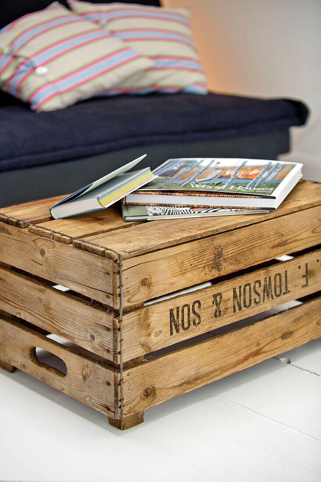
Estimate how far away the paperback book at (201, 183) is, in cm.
202.3
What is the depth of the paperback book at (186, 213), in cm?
199.6
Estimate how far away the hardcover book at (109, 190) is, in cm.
198.1
